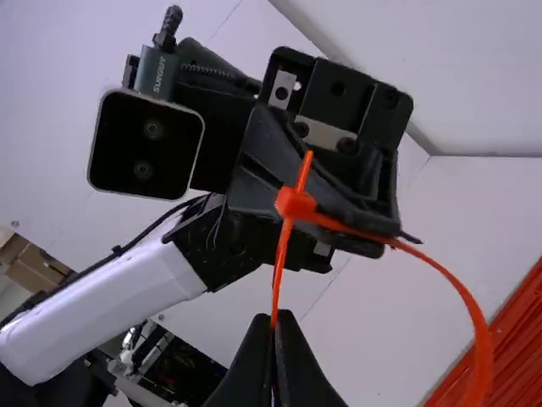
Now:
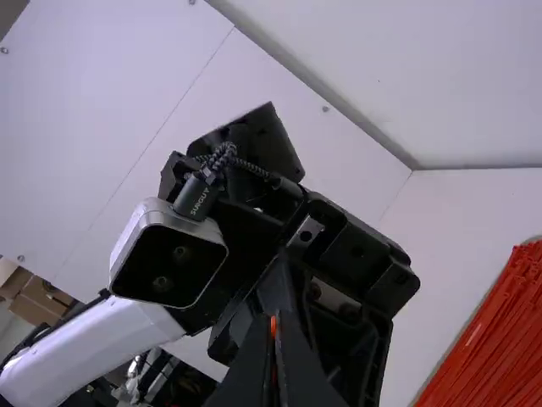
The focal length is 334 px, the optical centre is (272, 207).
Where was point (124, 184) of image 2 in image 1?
hidden
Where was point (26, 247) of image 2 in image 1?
[23, 212]
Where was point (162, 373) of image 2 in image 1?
[156, 346]
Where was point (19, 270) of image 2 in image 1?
[16, 236]
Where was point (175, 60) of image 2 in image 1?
[186, 21]
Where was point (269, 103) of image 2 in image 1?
moved
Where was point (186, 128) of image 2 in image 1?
hidden
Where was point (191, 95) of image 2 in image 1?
hidden
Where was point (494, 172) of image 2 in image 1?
[525, 162]
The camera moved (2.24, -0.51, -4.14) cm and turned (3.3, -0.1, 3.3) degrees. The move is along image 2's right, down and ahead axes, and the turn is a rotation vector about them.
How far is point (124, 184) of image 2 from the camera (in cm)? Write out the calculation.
In image 1: hidden, so can't triangulate
Depth: about 79.5 cm
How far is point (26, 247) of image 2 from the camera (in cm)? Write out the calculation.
In image 1: (23, 212)
Lens distortion: small
With the camera's turn undone = (23, 212) rotated by (-3.3, 0.1, -3.3) degrees = (24, 246)
Parallax in x = 24 - 26 = -2 px, too small to triangulate
Depth: about 76.8 cm
